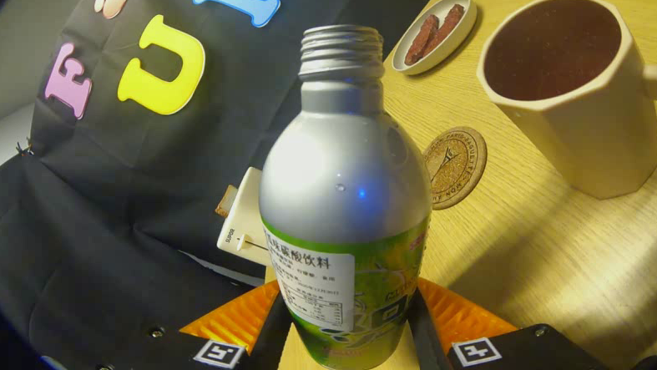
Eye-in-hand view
Tell me if the surface at x=563, y=65 is beyond 5.5 cm from the camera.
Answer:
yes
Which is closest to the camera between the round wooden table near x=559, y=255 and the coaster near x=455, y=167?
Answer:
the round wooden table
If you stretched a string from the coaster near x=455, y=167 straight to the bottle near x=346, y=196, how long would it be?
Answer:
20.6 cm
How far is the surface at x=394, y=160 from me, looking through this camera?
Answer:
8.0 cm
What depth would a depth sensor at the camera report for the surface at x=381, y=119?
Answer:
8.4 cm
What is the distance between the camera and the bottle near x=346, y=196?
Answer:
7.6 cm
The surface at x=255, y=108 closer than 100 cm to the lens?
Answer:
yes
Need depth of the surface at x=144, y=64 from the camera.
Answer:
60.2 cm
